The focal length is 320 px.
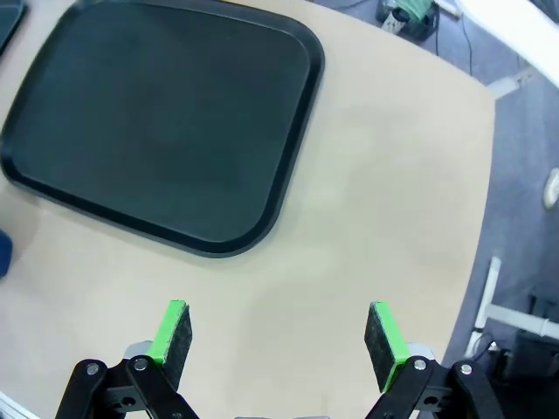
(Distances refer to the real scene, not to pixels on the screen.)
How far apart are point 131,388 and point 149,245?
8.98 inches

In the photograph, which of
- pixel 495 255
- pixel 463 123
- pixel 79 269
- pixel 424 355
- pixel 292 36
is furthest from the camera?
pixel 495 255

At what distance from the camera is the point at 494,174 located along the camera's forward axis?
4.340ft

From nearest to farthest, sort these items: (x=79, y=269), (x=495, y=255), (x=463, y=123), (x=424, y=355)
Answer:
(x=424, y=355), (x=79, y=269), (x=463, y=123), (x=495, y=255)

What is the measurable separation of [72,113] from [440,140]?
425 millimetres

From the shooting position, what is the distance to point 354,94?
1.064 feet

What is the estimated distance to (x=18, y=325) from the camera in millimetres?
267

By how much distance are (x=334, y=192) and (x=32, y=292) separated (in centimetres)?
35.7

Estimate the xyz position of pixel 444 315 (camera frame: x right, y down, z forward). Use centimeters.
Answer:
(19.4, 11.8, 32.6)

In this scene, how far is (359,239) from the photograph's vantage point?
12.46 inches

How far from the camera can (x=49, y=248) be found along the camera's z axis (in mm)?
278

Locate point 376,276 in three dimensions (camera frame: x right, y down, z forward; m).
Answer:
(0.102, 0.063, 0.317)

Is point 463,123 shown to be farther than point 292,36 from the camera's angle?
Yes

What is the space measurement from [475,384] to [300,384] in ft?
0.870

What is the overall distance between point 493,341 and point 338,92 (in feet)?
5.407

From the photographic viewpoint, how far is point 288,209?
0.309 metres

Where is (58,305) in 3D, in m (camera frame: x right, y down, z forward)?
(-0.242, 0.098, 0.276)

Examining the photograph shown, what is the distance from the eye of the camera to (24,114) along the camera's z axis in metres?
0.275

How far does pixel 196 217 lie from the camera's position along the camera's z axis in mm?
294

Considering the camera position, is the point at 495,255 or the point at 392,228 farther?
the point at 495,255

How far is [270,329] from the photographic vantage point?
0.988 ft

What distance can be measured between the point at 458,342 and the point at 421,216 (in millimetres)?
1337

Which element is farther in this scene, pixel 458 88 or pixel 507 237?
pixel 507 237
